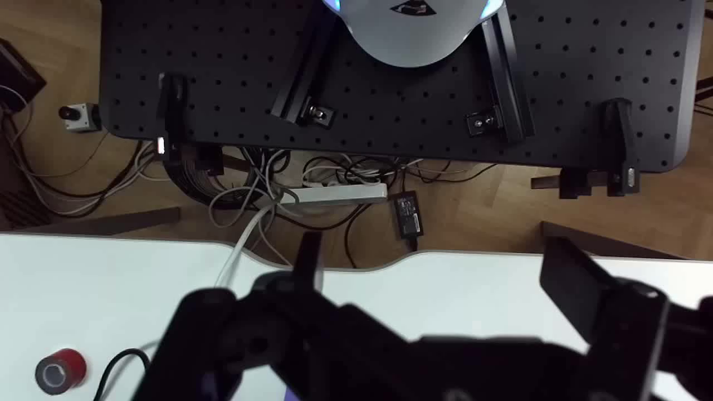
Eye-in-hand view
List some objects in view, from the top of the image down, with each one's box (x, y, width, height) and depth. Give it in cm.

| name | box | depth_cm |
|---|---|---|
| white power strip | [280, 183, 108, 23] | 124.5 |
| black power adapter | [392, 191, 32, 61] | 127.5 |
| red cylindrical object | [35, 349, 52, 46] | 52.2 |

